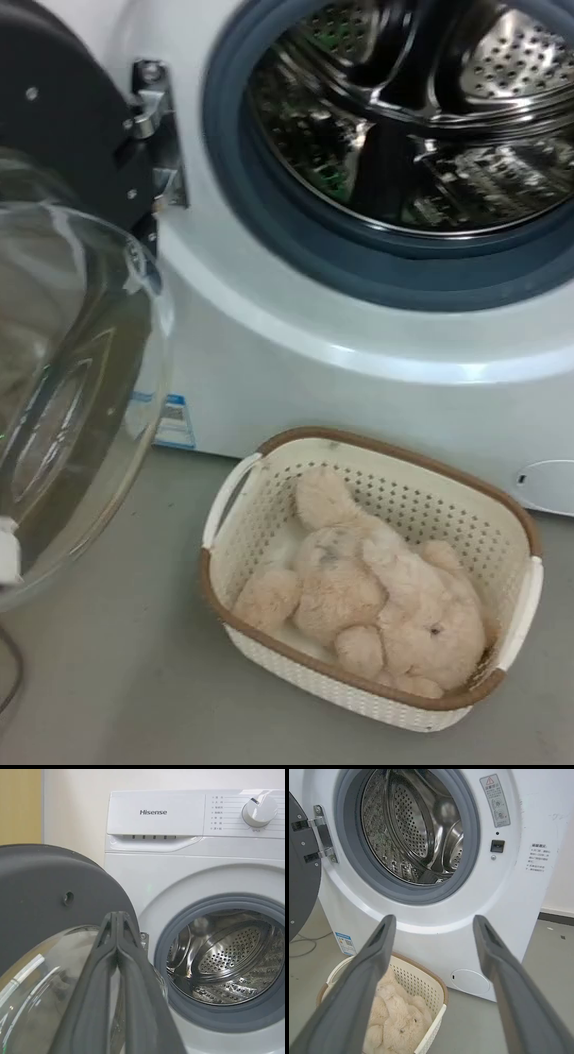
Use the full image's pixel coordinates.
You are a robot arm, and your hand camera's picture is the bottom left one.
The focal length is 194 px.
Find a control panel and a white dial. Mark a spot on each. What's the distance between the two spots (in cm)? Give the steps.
Control panel: pixel (225, 812), depth ≈ 37.6 cm
White dial: pixel (259, 810), depth ≈ 35.3 cm
Gap across the image ≈ 5.3 cm
Depth gap = 37.6 - 35.3 = 2.3 cm
Total distance = √(gap across the image² + depth gap²) = √(5.3² + 2.3²) = 5.8 cm
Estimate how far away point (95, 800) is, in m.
0.929
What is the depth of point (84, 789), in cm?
93.2
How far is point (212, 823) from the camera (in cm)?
38.3
